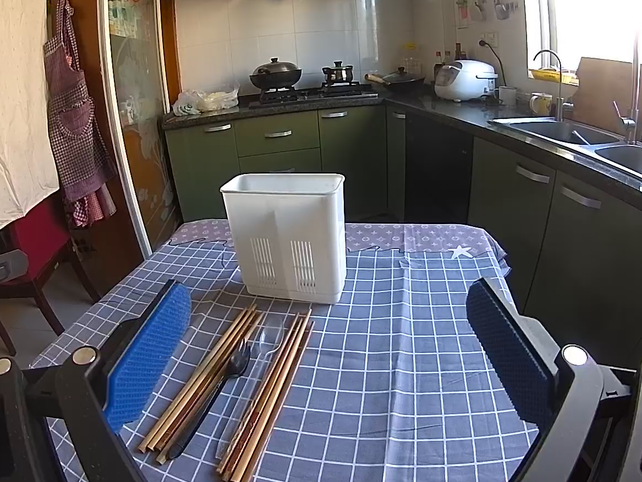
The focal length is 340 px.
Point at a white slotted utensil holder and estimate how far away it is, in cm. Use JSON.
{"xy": [287, 238], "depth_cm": 39.5}
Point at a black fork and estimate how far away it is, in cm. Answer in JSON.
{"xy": [217, 390], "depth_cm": 29.3}
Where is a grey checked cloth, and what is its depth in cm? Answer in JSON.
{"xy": [410, 368], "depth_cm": 31.1}
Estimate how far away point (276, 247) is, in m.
0.404
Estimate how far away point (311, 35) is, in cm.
219.2
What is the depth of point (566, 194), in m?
0.658
